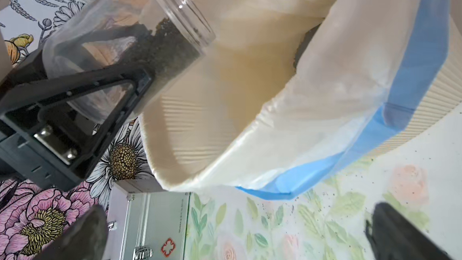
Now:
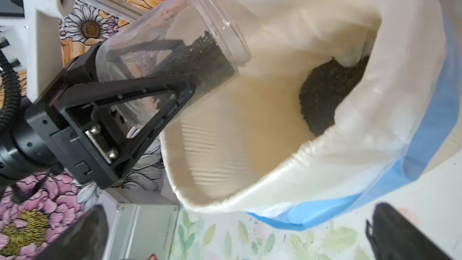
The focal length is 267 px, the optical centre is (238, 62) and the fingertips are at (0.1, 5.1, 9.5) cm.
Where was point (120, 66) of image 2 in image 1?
[74, 58]
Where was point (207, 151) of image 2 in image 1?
[192, 129]
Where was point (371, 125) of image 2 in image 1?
[340, 70]
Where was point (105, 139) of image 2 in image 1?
[60, 139]
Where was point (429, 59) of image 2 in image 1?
out of view
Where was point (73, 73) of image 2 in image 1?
[20, 72]
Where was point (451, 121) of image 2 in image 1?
[439, 58]
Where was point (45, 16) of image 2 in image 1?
out of view
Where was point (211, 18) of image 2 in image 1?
out of view
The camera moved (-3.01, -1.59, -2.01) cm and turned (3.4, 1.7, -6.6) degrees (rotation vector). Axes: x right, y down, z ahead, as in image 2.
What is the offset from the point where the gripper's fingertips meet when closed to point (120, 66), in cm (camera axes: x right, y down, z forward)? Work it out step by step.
In image 1: (74, 58)
Lens distortion: small
With the camera's turn undone = (74, 58) rotated by (-3.4, -1.7, 6.6) degrees = (64, 54)
Shift in x = 64 - 120 = -56 px
Pixels from centre = 64 - 238 = -174 px
Depth = (focal length * move right - pixels from centre * move ahead) / shift = (267 * (-3.01) - (-174) * (-2.01)) / (-56) = (-803.67 - 349.74) / (-56) = -1153.41 / (-56) = 20.6 cm
Right of the camera = (x - centre x) * depth / focal length = (120 - 238) * 20.6 / 267 = -9.1 cm
Down from the camera = (y - centre y) * depth / focal length = (66 - 62) * 20.6 / 267 = 0.3 cm
From the fingertips = (right, down, depth) - fingertips = (-9.1, 0.3, 20.6) - (0.1, 5.1, 9.5) = (-9.2, -4.8, 11.1) cm
Between the fingers? no
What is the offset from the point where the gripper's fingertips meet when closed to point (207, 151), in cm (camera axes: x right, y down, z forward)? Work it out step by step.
In image 1: (192, 129)
Lens distortion: small
With the camera's turn undone = (192, 129) rotated by (-3.4, -1.7, 6.6) degrees = (174, 140)
Shift in x = 174 - 207 = -33 px
Pixels from centre = 174 - 238 = -64 px
Depth = (focal length * move right - pixels from centre * move ahead) / shift = (267 * (-3.01) - (-64) * (-2.01)) / (-33) = (-803.67 - 128.64) / (-33) = -932.31 / (-33) = 28.3 cm
Right of the camera ~ -3.3 cm
Down from the camera ~ 8.8 cm
From the fingertips = (right, down, depth) - fingertips = (-3.3, 8.8, 28.3) - (0.1, 5.1, 9.5) = (-3.4, 3.7, 18.8) cm
Between the fingers? no
